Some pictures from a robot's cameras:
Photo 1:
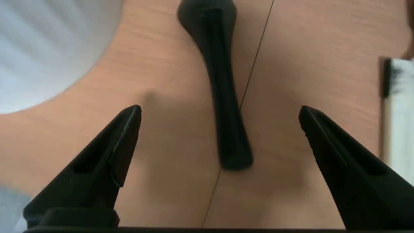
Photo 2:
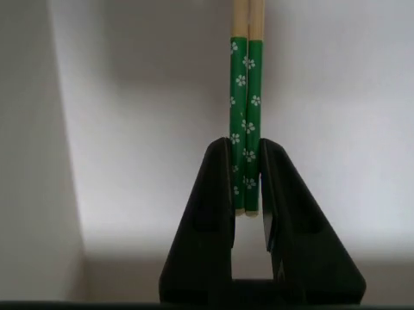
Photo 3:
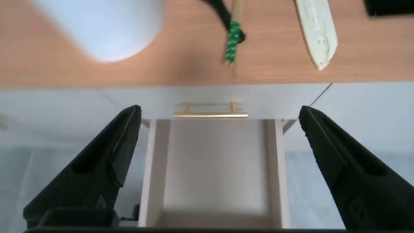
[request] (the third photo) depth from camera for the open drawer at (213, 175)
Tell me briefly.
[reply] It's roughly 62.8 cm from the lens.
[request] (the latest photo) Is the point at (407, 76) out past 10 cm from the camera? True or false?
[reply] true
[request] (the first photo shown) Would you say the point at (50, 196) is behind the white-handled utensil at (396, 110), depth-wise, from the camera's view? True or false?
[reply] false
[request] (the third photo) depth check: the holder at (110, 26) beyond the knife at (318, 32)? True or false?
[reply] false
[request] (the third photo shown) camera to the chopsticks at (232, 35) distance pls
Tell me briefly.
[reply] Looks like 29.9 cm.
